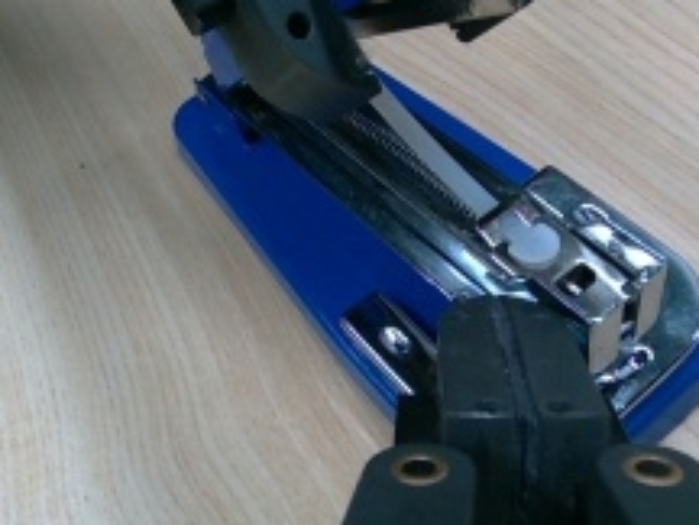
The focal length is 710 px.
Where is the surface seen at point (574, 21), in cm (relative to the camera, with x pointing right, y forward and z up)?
(6.2, 19.1, 6.6)

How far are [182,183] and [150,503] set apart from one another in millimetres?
82

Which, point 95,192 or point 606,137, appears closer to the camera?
point 606,137

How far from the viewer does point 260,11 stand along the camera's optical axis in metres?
0.085

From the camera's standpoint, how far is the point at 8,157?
8.05 inches

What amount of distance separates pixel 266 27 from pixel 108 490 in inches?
3.65

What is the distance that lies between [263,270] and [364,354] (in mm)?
45

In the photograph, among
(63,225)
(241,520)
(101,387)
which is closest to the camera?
(241,520)

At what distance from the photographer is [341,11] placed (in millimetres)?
87

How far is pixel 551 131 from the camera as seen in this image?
0.549ft

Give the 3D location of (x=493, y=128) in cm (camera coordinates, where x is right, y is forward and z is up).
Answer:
(3.6, 17.2, 3.3)

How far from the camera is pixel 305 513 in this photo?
0.123 m

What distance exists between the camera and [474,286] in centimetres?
11.1

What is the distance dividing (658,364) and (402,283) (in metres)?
0.048

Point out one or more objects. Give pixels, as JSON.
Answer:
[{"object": "metal magazine", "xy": [561, 254]}]

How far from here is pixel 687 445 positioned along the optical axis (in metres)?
0.114

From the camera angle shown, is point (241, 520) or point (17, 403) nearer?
point (241, 520)

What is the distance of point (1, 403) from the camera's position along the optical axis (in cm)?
15.3
